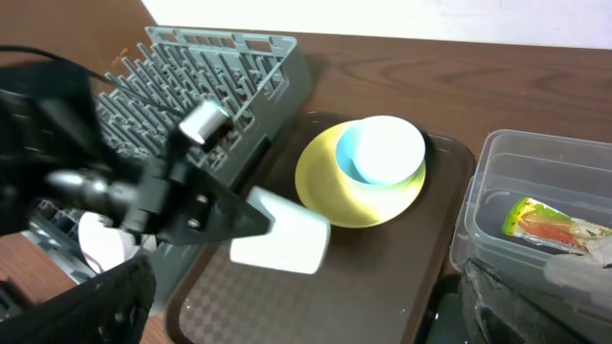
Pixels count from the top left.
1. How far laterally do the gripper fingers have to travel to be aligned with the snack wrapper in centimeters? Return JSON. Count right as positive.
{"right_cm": 25.3}
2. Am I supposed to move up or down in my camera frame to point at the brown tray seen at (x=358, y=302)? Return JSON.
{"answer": "down"}
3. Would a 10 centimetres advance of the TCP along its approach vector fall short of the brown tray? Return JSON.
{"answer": true}
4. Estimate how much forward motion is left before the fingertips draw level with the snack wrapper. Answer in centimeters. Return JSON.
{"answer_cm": 21.1}
